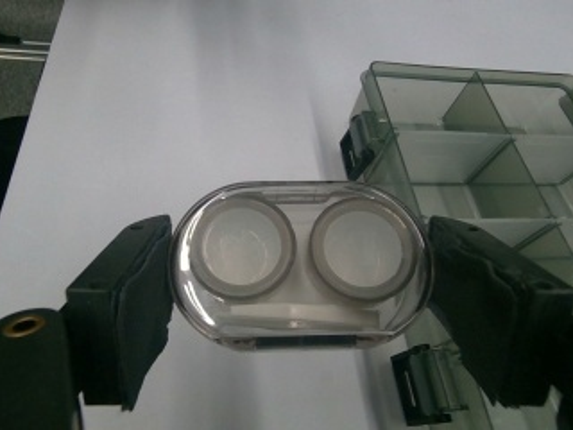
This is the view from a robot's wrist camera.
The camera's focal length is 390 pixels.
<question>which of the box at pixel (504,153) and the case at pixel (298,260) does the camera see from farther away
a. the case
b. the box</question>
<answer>b</answer>
